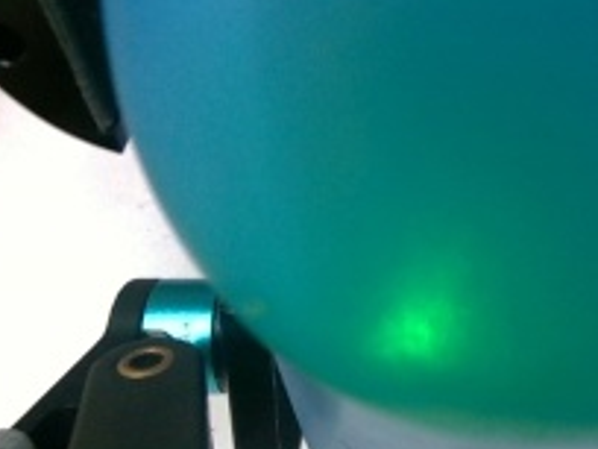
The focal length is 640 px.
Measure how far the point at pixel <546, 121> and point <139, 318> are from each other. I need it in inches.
2.5 inches

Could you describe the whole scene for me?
A large, smooth, rounded blue-green object fills most of the view, with a bright green glow near its lower part. Black gripper parts show at the left, the lower one with a shiny teal metallic cylinder and a brass-coloured ring. Behind them is a plain, pale, whitish surface.

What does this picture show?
It shows a close-up of a smooth, rounded blue-green object with a green glow, next to black gripper parts over a pale surface.

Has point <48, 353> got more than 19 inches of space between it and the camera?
No

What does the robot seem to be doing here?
Gripping or reaching for a rounded object

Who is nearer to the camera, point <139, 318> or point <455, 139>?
Point <455, 139>

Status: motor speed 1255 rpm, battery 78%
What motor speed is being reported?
1255 rpm

